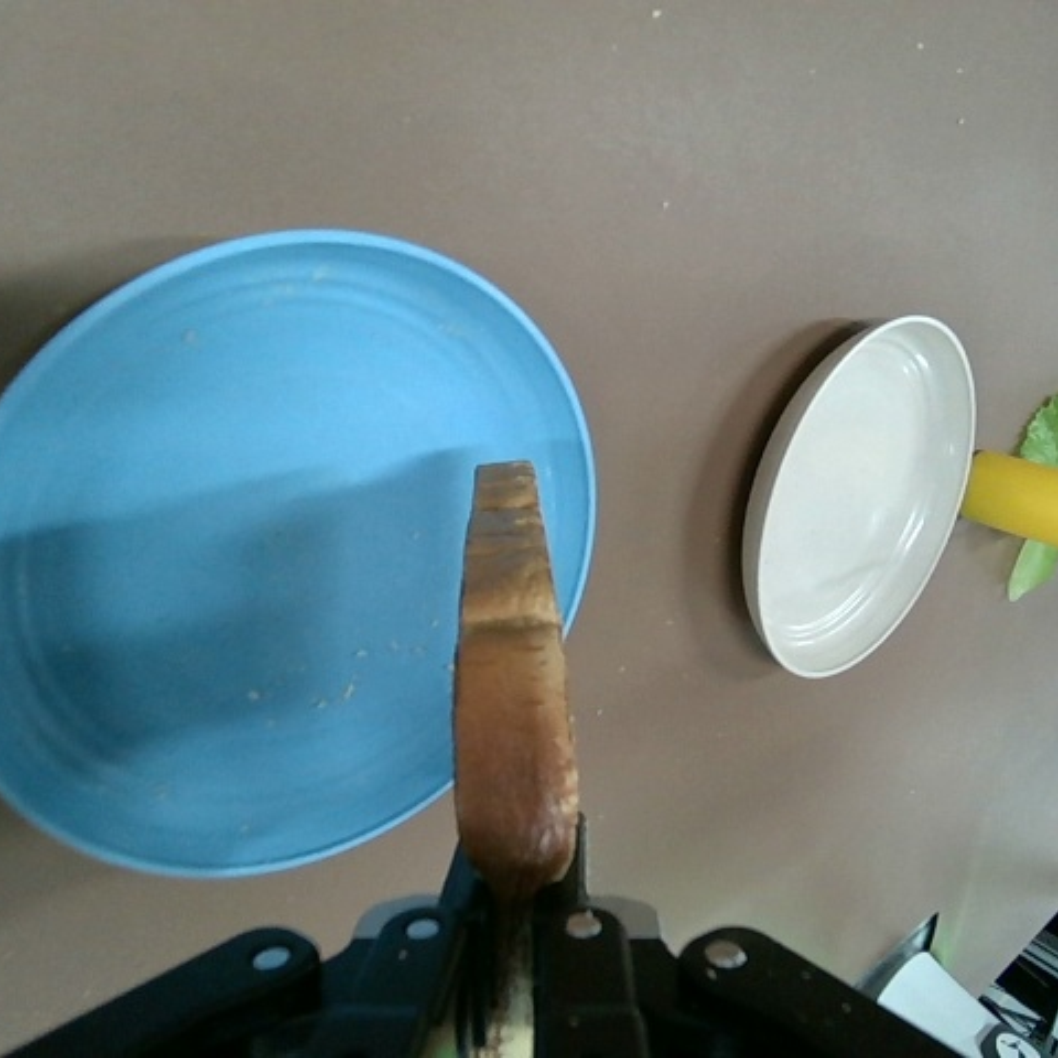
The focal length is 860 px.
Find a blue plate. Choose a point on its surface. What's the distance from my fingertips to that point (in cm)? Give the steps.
Where the fingertips would meet: at (522, 861), depth ≈ 16.4 cm
Blue plate: at (195, 589), depth ≈ 24.9 cm
Ahead = object depth − fingertip depth = 24.9 − 16.4 = 8.5 cm
Right of the fingertips ≈ -10.1 cm
Down from the fingertips ≈ -4.7 cm
Straight-line distance = √(ahead² + right² + down²) = √(8.5² + (-10.1)² + (-4.7)²) = 14.0 cm
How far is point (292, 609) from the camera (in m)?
0.272
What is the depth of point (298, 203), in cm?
24.1
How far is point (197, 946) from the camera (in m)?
0.296
